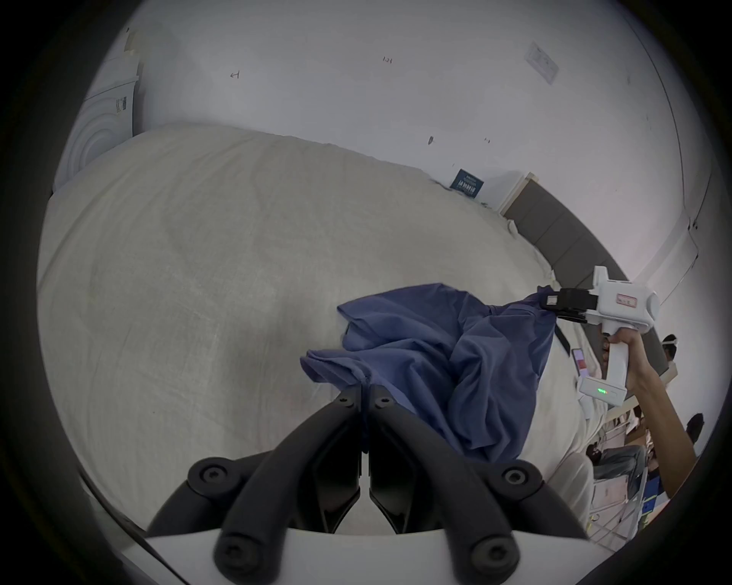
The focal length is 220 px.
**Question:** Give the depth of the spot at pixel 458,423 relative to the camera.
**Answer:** 19.9 centimeters.

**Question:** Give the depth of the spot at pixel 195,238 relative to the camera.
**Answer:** 25.3 centimeters.

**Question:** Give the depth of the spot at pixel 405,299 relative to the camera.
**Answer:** 32.6 centimeters.

